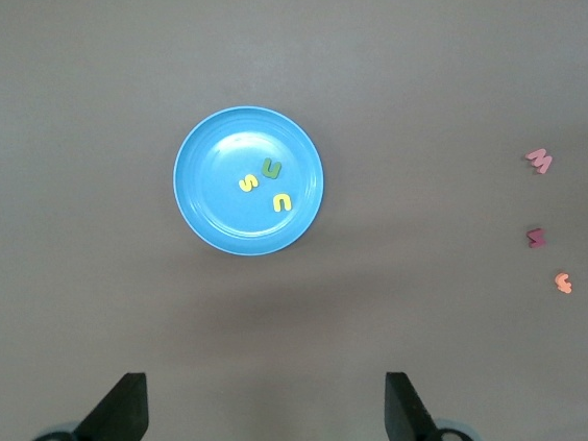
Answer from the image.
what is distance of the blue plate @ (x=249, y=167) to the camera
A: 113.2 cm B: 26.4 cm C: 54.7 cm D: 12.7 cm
C: 54.7 cm
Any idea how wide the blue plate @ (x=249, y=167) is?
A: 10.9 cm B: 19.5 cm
B: 19.5 cm
